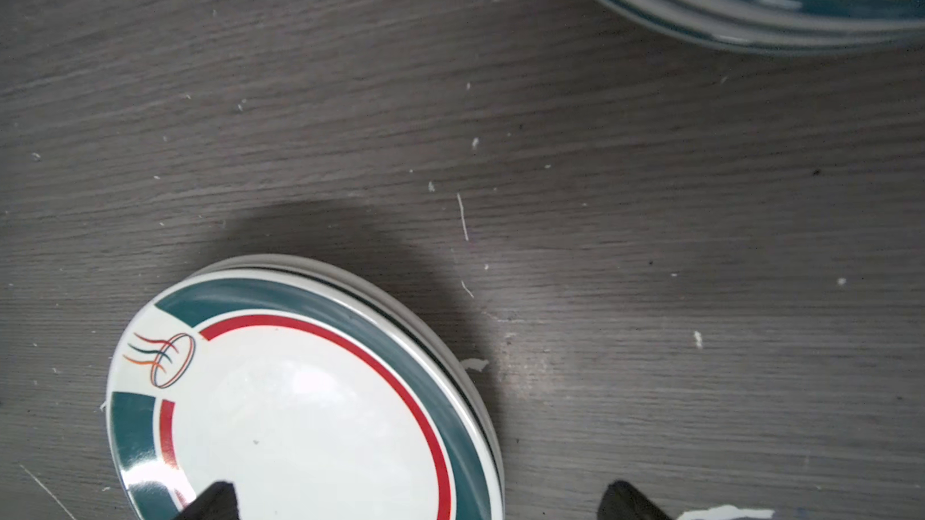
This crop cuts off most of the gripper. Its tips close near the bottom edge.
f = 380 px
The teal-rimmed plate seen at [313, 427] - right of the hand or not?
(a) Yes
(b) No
(b) No

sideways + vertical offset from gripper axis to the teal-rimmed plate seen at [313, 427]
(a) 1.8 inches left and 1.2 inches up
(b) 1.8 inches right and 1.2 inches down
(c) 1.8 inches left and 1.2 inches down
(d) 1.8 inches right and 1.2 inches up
(c) 1.8 inches left and 1.2 inches down

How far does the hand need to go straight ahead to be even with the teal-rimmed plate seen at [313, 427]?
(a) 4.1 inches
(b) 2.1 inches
(b) 2.1 inches

